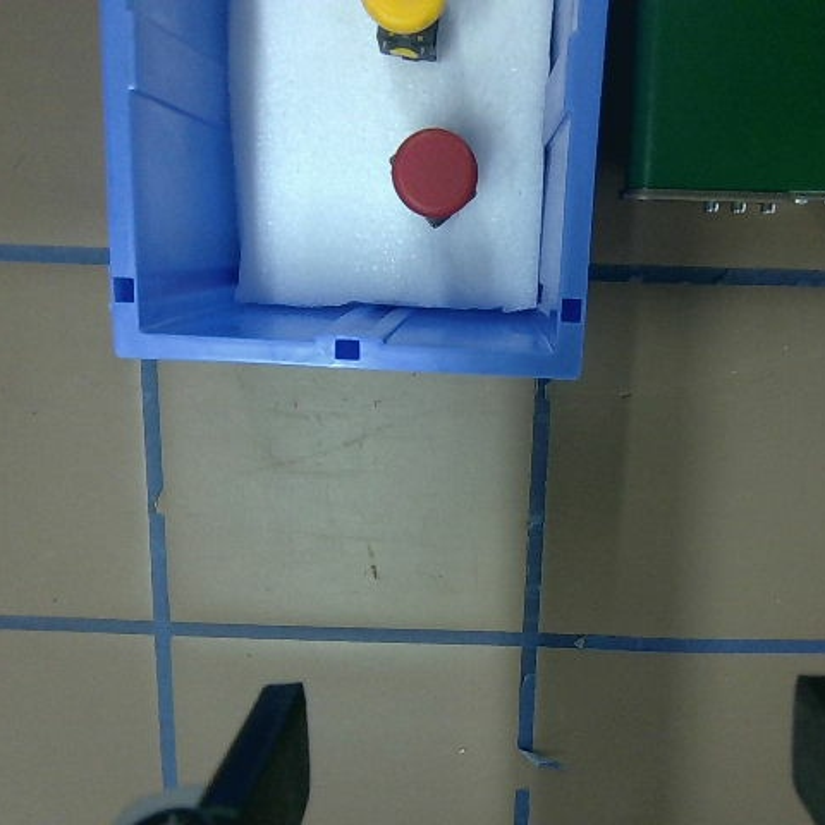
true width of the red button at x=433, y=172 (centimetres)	4
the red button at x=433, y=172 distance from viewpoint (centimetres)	35
